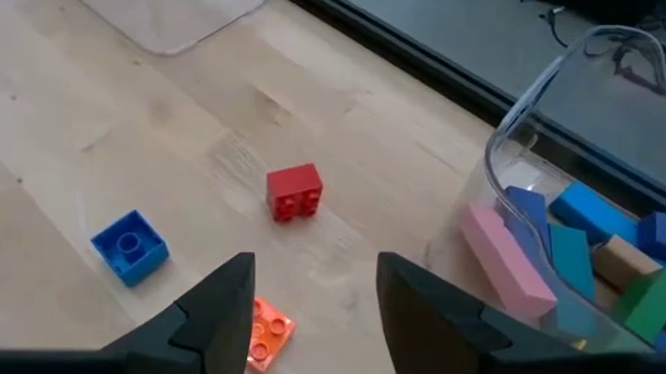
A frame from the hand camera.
which is further from the gripper's fingertips, the red block at (294, 192) or the orange block at (266, 334)? give the object's name. Return JSON.
Answer:
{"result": "red block"}
Which side of the image would the orange block at (266, 334) move toward on its way to the blue block at (131, 245), the left or the right? Return JSON.
Answer:
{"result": "left"}
With respect to the picture, does the blue block at (131, 245) head down or up to reach the orange block at (266, 334)? Return JSON.
Answer:
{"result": "down"}
Moving the gripper 3 in ahead, are its fingertips left short of the blue block at (131, 245)? Return JSON.
Answer:
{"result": true}
